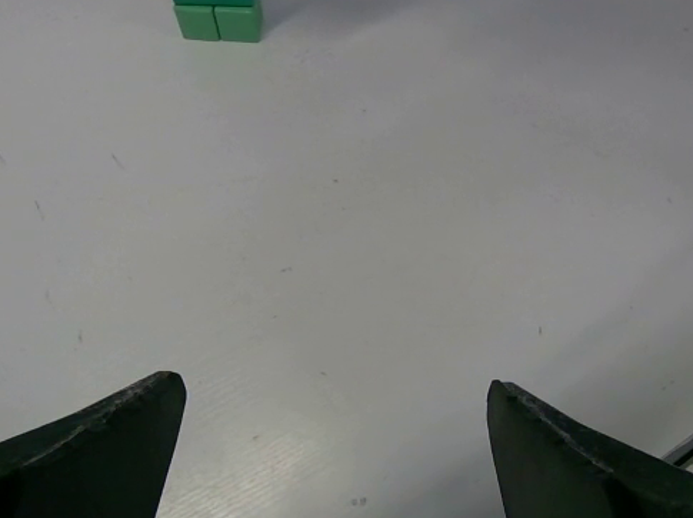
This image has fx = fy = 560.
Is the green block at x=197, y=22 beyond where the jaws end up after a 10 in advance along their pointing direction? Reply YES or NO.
YES
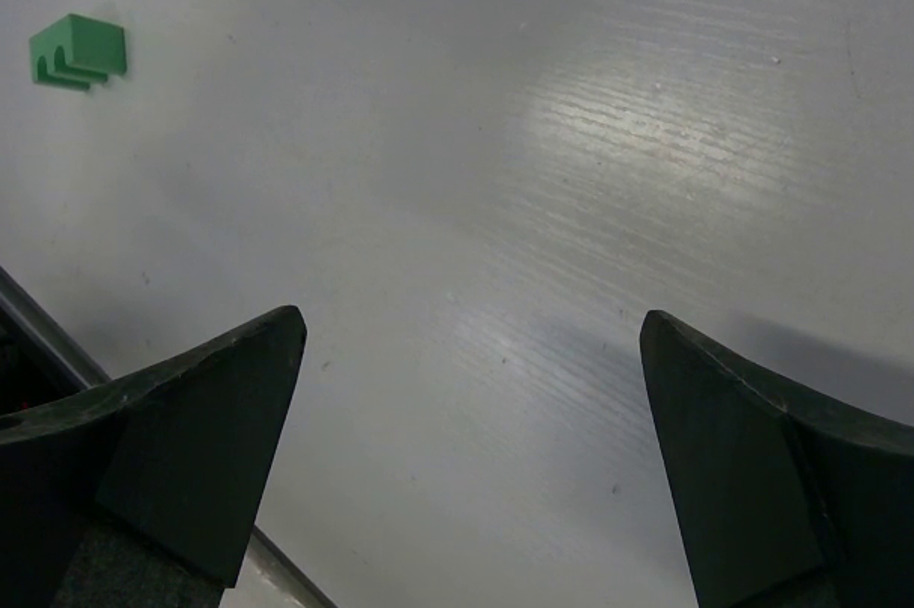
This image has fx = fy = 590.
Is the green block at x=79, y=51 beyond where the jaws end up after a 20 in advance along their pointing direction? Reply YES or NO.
NO
